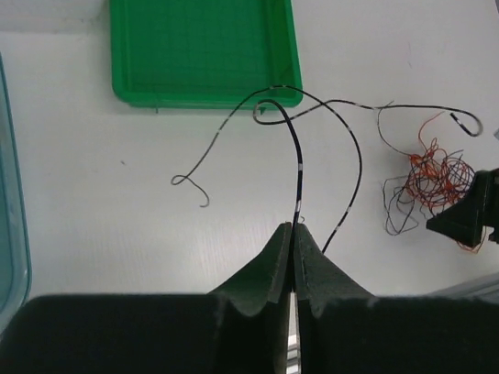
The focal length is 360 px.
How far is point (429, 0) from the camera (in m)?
0.730
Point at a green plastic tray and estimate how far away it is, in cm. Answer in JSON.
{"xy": [203, 30], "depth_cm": 54.5}
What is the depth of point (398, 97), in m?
0.652
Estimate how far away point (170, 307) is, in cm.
3.2
